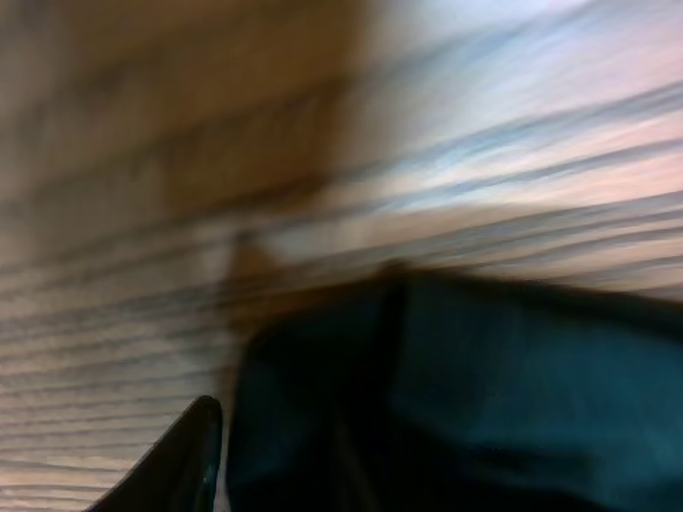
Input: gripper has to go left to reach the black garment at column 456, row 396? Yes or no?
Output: no
